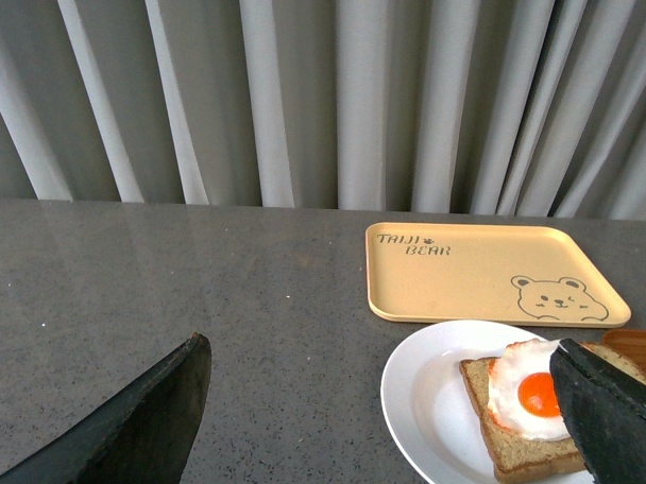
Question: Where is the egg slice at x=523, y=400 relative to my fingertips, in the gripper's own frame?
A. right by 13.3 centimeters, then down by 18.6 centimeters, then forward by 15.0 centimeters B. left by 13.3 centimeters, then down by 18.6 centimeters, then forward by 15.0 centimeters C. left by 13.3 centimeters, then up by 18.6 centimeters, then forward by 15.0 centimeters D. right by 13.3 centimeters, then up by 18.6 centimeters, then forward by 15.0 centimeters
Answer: A

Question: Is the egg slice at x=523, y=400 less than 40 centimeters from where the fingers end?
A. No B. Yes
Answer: B

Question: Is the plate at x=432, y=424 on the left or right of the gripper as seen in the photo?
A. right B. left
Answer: A

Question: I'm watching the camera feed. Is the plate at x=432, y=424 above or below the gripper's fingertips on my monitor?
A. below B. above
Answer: A

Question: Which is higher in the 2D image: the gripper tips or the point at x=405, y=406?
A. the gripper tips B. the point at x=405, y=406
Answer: A

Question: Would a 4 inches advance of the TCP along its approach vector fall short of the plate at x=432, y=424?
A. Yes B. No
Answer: A

